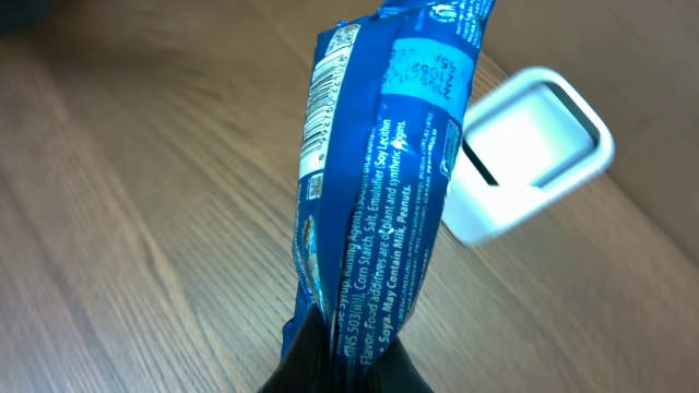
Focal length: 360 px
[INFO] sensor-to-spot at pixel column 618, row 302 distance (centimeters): 31
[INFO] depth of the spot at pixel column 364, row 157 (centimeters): 8
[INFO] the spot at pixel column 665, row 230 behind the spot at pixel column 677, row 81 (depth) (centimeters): 7
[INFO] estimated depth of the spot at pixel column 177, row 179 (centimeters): 32
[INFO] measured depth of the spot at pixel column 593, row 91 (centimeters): 32
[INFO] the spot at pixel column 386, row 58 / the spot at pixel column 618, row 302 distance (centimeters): 35
